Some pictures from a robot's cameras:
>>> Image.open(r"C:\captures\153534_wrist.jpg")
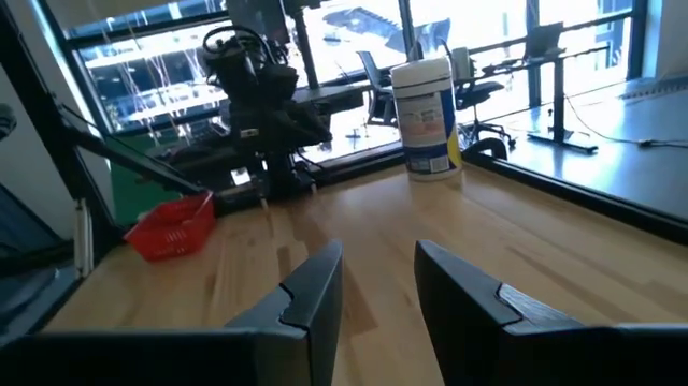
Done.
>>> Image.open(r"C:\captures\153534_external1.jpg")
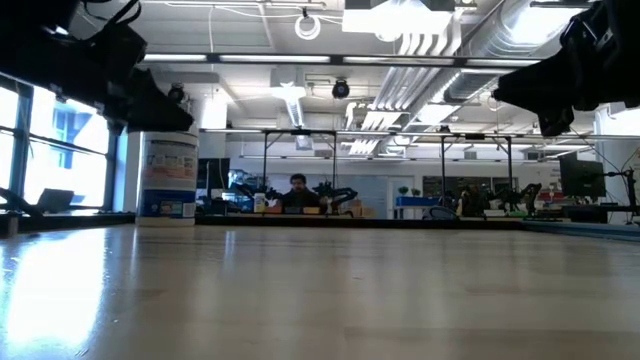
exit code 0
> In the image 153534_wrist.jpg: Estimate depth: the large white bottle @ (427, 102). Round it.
Approximately 60 centimeters.
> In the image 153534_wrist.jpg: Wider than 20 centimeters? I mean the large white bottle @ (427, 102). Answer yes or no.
No.
